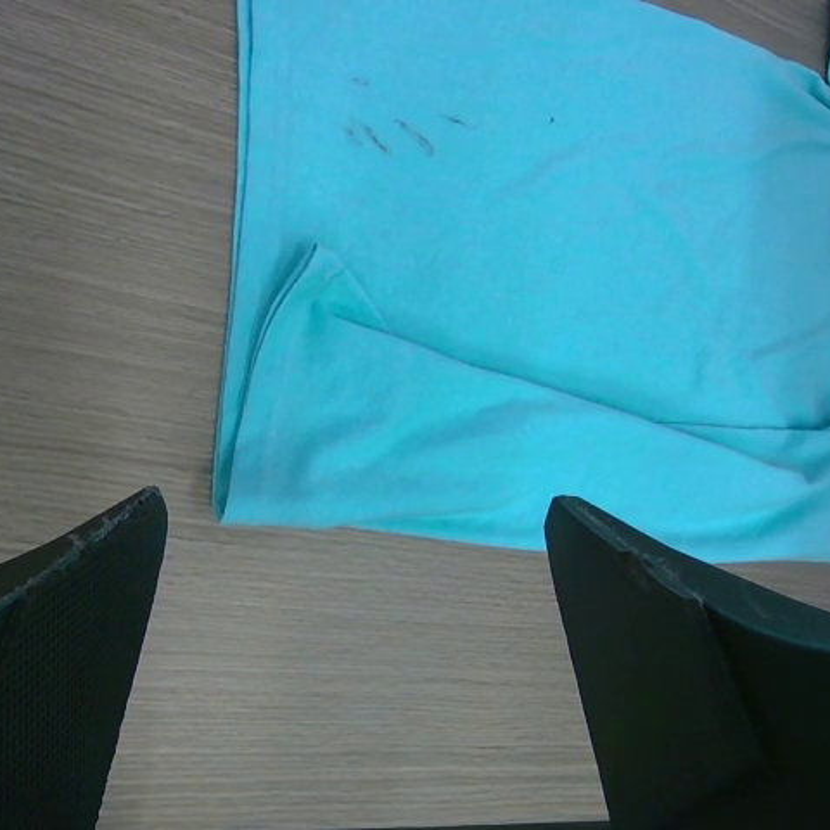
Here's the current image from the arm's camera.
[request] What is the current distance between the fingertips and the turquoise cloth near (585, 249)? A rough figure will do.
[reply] Approximately 273 millimeters.
